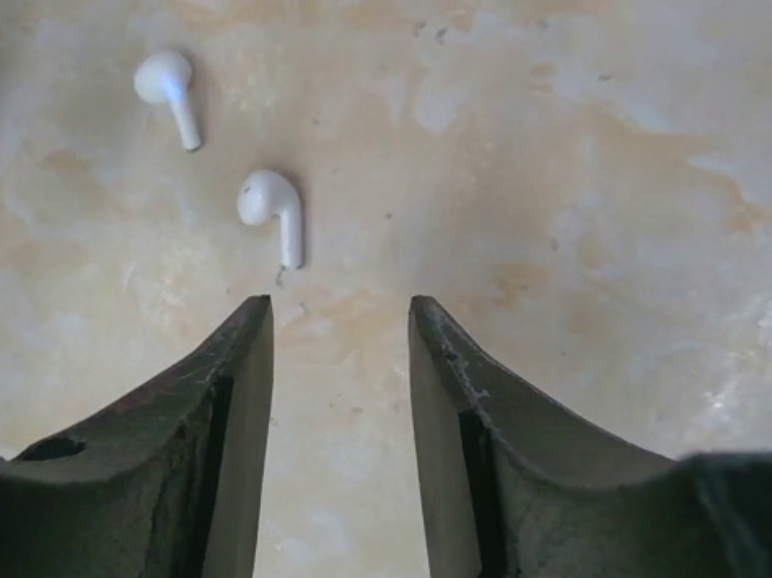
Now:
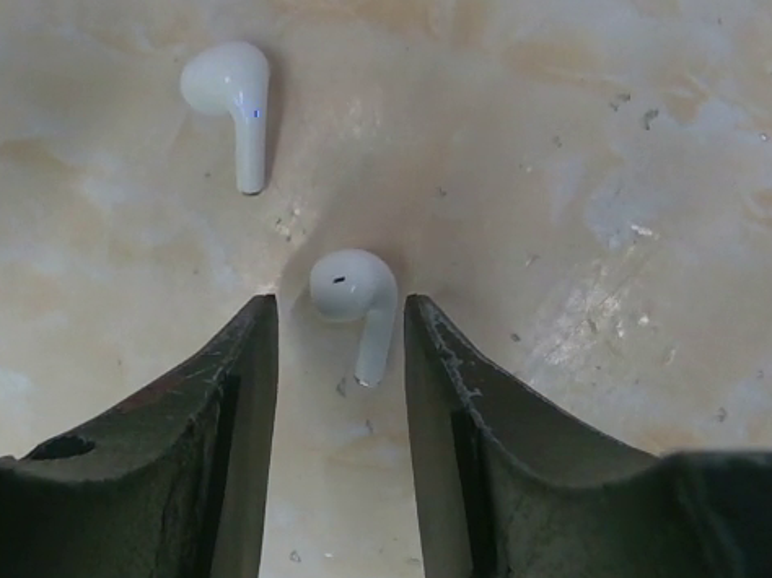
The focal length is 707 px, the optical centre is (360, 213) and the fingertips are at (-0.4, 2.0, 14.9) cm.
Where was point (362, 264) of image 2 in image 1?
[262, 178]
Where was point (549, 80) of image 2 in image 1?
[368, 28]
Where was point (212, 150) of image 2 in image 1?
[167, 128]
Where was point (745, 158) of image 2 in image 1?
[514, 46]
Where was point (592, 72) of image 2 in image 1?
[395, 15]
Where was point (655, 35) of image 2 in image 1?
out of view
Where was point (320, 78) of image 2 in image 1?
[225, 66]
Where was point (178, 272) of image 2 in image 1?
[160, 220]
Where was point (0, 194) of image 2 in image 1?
[49, 193]
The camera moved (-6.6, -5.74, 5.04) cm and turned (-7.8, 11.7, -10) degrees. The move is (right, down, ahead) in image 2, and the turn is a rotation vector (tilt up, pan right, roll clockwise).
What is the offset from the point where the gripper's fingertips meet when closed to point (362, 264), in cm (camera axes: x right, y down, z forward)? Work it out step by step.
Match in image 1: (262, 178)
Lens distortion: small
Corrected for the turn = (262, 178) rotated by (7.8, -11.7, 10) degrees = (123, 45)
Parallax in x = 123 - 362 = -239 px
Pixels from centre = 123 - 360 = -237 px
Depth = (focal length * move right - pixels from centre * move ahead) / parallax = (707 * (-6.6) - (-237) * 5.04) / (-239) = (-4666.2 - (-1194.48)) / (-239) = -3471.72 / (-239) = 14.5 cm
Right of the camera = (x - centre x) * depth / focal length = (362 - 360) * 14.5 / 707 = 0.0 cm
Down from the camera = (y - centre y) * depth / focal length = (264 - 213) * 14.5 / 707 = 1.0 cm
From the fingertips = (right, down, depth) - fingertips = (0.0, 1.0, 14.5) - (-0.4, 2.0, 14.9) = (0.4, -1.0, -0.4) cm
Between the fingers? maybe
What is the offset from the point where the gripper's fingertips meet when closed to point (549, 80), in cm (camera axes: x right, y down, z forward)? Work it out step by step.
Match in image 1: (368, 28)
Lens distortion: small
Corrected for the turn = (368, 28) rotated by (7.8, -11.7, 10) degrees = (263, -91)
Parallax in x = 263 - 549 = -286 px
Pixels from centre = 263 - 360 = -97 px
Depth = (focal length * move right - pixels from centre * move ahead) / parallax = (707 * (-6.6) - (-97) * 5.04) / (-286) = (-4666.2 - (-488.88)) / (-286) = -4177.32 / (-286) = 14.6 cm
Right of the camera = (x - centre x) * depth / focal length = (549 - 360) * 14.6 / 707 = 3.9 cm
Down from the camera = (y - centre y) * depth / focal length = (80 - 213) * 14.6 / 707 = -2.7 cm
From the fingertips = (right, down, depth) - fingertips = (3.9, -2.7, 14.6) - (-0.4, 2.0, 14.9) = (4.3, -4.7, -0.3) cm
Between the fingers? no
